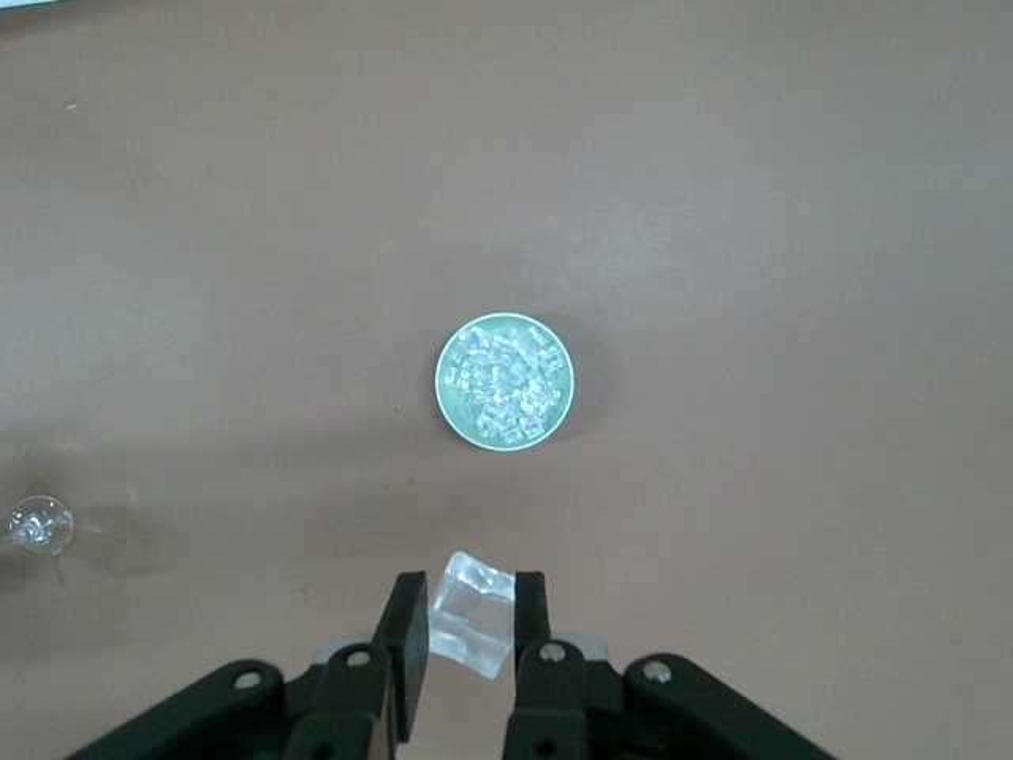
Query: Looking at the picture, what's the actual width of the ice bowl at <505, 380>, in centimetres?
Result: Best guess: 13.7 centimetres.
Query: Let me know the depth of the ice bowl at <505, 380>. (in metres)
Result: Around 0.609 metres.
